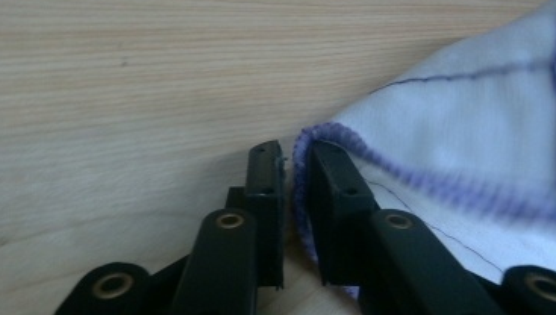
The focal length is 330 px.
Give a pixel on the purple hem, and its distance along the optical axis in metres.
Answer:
(397, 174), 0.114 metres

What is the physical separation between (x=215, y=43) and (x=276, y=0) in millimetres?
42

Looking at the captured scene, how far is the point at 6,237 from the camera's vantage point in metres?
0.09

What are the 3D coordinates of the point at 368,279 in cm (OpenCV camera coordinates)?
(1.9, 2.6, 7.1)

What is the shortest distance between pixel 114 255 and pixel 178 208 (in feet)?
0.07

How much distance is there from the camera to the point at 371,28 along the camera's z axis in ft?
0.54

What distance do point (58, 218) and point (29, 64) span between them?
5.9cm

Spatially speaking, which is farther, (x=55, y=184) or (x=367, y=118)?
(x=367, y=118)

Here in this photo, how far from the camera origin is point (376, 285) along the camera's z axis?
2.63 inches

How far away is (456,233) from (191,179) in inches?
3.36

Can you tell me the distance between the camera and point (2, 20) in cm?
11.6

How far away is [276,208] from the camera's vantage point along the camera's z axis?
0.08m

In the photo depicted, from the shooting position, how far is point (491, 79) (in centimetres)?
15.8

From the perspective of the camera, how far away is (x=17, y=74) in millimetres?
108

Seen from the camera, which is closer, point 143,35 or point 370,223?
point 370,223

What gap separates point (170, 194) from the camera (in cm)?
10.4

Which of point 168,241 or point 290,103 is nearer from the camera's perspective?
point 168,241

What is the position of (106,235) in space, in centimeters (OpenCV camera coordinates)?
(-5.1, 2.3, 9.4)
